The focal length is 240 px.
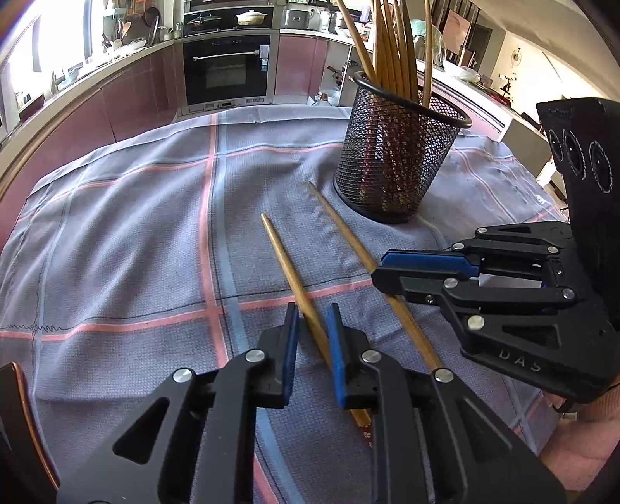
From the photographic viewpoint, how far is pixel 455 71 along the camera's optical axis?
692 mm

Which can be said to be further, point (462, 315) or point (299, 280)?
point (299, 280)

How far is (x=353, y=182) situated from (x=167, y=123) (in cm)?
195.6

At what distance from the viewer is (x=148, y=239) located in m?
0.136

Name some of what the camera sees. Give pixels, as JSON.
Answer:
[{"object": "mesh holder", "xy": [391, 163]}]

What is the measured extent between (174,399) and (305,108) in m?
0.326

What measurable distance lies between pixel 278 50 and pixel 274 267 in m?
2.270

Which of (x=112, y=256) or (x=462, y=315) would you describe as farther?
(x=112, y=256)

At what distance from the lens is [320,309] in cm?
13.3

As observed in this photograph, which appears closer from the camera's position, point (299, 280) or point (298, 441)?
point (298, 441)

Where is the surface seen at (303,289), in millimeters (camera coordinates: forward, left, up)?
(138, 5, -23)

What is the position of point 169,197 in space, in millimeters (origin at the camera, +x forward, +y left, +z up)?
(160, 112, 42)

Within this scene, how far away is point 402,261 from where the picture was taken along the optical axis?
134 mm

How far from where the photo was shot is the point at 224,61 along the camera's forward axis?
148.3 cm

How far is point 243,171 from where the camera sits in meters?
0.187

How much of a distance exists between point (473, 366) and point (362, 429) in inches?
3.47

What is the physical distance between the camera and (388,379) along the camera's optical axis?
0.066 meters

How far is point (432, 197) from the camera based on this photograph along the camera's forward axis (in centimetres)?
21.4
